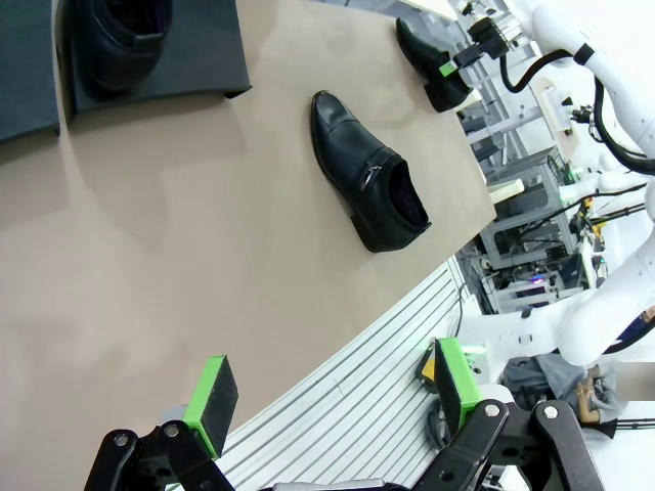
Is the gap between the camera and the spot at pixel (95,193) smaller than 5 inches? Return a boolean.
false
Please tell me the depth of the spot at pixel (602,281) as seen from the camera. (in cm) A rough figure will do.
208
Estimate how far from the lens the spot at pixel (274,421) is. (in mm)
559
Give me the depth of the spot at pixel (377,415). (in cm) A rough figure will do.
70
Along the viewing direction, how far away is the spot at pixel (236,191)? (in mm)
449
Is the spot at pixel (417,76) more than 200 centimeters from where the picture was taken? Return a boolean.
false
